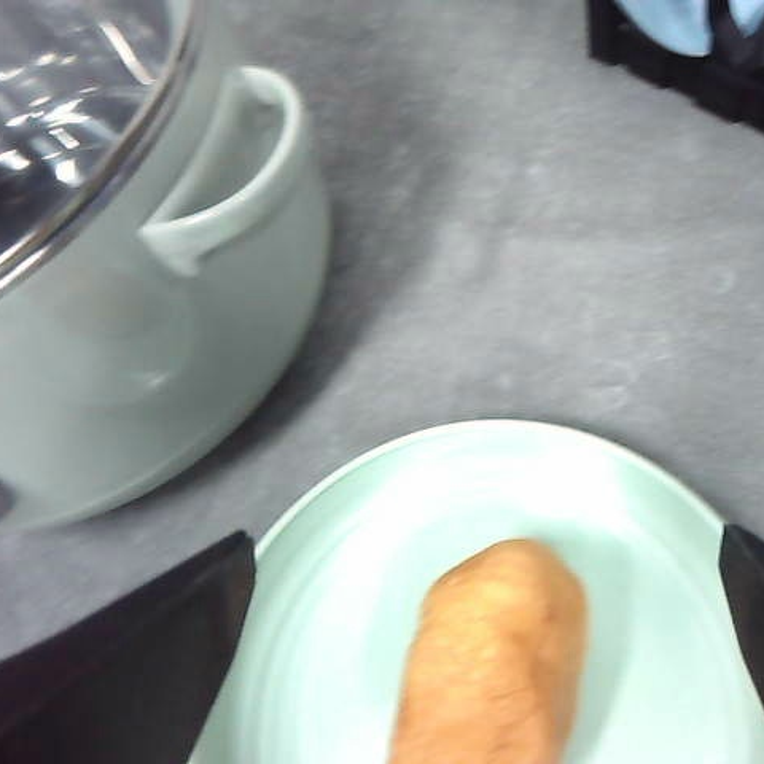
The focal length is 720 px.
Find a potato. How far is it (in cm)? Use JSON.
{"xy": [492, 653], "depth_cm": 20.7}
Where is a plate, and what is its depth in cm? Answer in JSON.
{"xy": [651, 527], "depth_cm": 26.2}
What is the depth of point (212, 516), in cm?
30.4
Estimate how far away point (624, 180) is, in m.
0.351
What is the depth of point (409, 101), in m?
0.401
